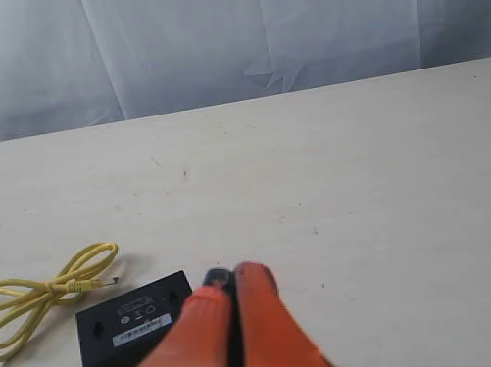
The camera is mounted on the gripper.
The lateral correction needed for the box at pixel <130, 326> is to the left.
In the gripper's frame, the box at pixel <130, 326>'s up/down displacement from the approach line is 137 millimetres down.
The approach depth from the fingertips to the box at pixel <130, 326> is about 169 millimetres.
